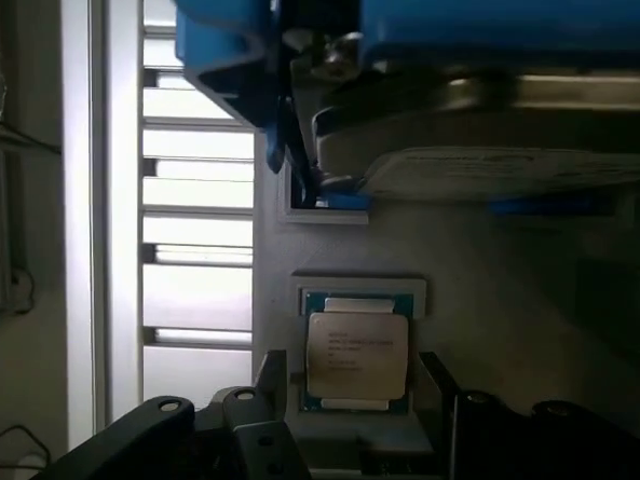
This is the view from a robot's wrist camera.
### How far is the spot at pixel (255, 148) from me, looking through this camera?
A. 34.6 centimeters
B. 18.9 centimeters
B.

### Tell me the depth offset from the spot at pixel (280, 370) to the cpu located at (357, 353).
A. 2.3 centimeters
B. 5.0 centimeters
B.

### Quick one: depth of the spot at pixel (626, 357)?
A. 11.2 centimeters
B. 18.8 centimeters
B.

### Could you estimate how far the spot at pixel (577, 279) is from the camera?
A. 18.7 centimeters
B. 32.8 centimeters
A.

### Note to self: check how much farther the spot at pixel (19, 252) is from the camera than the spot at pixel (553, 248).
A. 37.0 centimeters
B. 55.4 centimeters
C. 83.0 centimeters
C.

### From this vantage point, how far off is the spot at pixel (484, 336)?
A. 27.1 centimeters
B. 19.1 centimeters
B.

